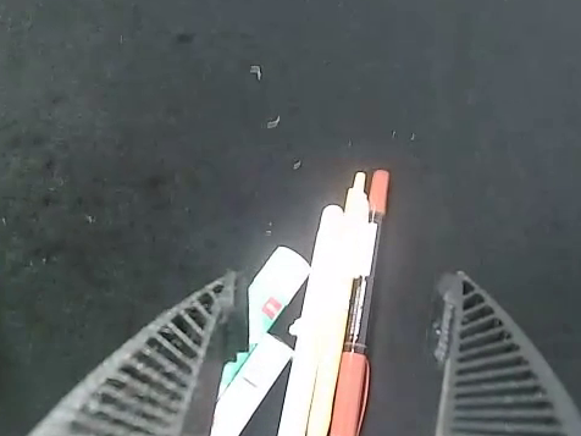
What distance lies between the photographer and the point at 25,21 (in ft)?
1.10

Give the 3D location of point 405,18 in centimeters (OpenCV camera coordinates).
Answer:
(7.4, -12.8, 35.6)

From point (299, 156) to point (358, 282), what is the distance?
8.1 centimetres

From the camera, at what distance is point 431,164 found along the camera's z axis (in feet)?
1.04

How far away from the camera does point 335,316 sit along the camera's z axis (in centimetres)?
27.3

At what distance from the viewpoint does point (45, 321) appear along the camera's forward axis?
271 mm

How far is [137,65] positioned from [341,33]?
0.13 m

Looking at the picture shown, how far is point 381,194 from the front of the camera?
1.005 ft

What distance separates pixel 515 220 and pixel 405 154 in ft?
0.23

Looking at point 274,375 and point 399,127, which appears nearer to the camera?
point 274,375

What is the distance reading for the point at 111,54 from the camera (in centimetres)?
33.1

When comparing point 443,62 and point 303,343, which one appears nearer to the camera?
point 303,343

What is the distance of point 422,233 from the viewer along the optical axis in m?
0.30

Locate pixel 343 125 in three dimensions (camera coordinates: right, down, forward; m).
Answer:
(0.031, -0.055, 0.324)

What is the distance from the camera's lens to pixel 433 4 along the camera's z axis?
1.186ft

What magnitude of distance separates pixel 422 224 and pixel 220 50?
0.16 meters

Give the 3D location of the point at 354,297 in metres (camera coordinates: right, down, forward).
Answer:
(0.033, 0.040, 0.280)

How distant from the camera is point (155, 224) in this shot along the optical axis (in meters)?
0.29

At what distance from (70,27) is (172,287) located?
0.17 metres

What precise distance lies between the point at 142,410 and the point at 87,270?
0.676ft
